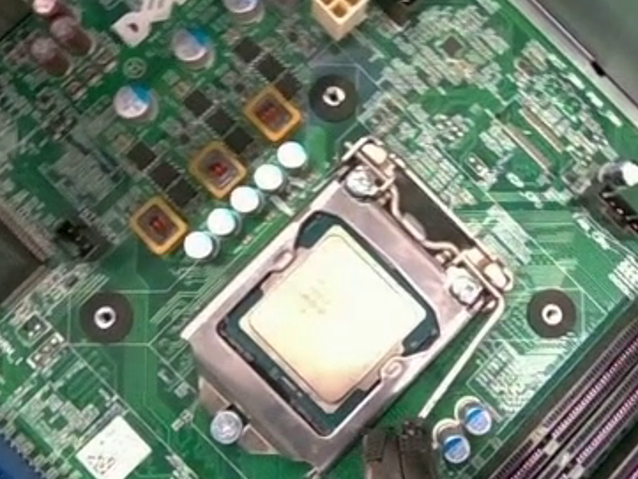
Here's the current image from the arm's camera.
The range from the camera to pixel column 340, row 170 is 168 mm.
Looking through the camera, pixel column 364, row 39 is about 172 mm away.
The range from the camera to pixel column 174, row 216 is 162 mm.
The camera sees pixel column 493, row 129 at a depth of 172 mm.
